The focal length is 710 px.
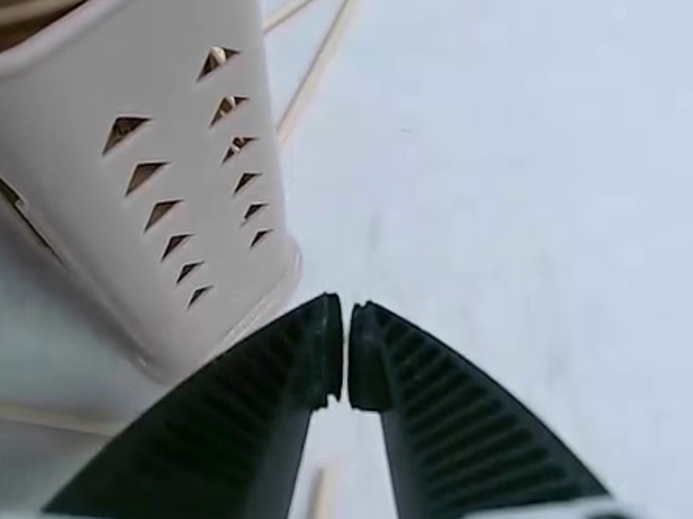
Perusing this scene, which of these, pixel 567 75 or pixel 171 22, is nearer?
pixel 171 22

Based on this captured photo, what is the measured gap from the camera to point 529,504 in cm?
8.4

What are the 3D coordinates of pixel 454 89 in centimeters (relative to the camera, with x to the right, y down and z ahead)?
(5.2, -8.2, 33.6)

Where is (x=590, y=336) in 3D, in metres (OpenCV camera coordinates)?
(0.091, 0.029, 0.266)

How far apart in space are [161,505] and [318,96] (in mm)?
270

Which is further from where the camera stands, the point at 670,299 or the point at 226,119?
the point at 670,299

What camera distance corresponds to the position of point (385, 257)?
0.933 ft

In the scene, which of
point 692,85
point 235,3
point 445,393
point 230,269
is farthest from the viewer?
point 692,85

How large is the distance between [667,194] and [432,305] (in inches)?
4.71

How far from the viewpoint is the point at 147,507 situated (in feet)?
0.276

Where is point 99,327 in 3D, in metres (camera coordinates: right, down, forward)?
(-0.091, 0.025, 0.268)

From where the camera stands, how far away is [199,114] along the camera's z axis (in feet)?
0.537

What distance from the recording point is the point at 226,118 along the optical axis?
6.78 inches

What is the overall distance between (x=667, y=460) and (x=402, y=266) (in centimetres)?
11.5

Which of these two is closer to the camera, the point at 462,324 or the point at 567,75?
the point at 462,324

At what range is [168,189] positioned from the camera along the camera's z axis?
0.177 m

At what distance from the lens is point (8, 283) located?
279mm

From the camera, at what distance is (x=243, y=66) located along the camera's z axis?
164 mm

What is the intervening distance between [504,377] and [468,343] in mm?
18

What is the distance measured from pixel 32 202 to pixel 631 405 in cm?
20.4

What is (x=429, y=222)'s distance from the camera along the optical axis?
293 millimetres

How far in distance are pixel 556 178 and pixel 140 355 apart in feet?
0.608

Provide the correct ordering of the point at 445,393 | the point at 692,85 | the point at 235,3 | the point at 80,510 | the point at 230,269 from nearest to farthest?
the point at 80,510
the point at 445,393
the point at 235,3
the point at 230,269
the point at 692,85
